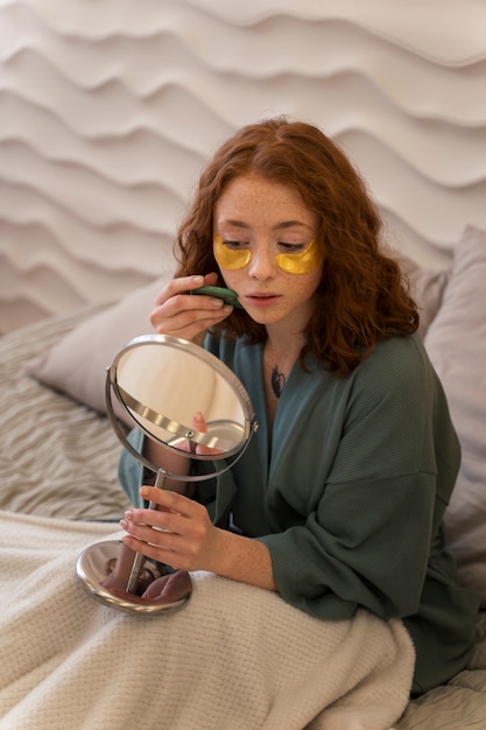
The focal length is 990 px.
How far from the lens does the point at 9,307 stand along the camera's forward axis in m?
2.93

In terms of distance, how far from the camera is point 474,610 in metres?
1.35

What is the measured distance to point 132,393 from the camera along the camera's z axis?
107 cm

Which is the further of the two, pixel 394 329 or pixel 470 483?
pixel 470 483

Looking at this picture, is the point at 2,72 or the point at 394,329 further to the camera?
the point at 2,72

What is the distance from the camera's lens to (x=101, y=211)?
257 centimetres

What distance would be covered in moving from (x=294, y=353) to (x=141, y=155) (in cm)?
128

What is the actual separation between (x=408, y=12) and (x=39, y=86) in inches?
45.7

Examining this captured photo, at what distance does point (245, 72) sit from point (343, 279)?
107 cm

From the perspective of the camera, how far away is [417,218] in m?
1.92

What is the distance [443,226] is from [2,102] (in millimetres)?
1411

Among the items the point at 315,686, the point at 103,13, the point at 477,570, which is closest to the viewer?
the point at 315,686

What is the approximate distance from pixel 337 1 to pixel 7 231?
1300mm

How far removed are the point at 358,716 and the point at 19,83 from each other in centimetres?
205

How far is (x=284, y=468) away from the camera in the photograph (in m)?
1.25

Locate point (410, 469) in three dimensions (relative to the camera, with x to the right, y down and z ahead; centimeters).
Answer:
(20, 12, 118)

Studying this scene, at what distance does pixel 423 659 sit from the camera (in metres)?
1.29

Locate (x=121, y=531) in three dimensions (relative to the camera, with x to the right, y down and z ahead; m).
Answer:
(-0.16, 0.22, 1.34)

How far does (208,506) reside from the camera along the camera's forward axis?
4.39ft

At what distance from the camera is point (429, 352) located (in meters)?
1.60

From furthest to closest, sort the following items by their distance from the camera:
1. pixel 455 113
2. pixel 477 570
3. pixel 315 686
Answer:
pixel 455 113, pixel 477 570, pixel 315 686

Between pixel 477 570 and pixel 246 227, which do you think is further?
pixel 477 570

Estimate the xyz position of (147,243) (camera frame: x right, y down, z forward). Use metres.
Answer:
(-0.24, -0.31, 2.50)
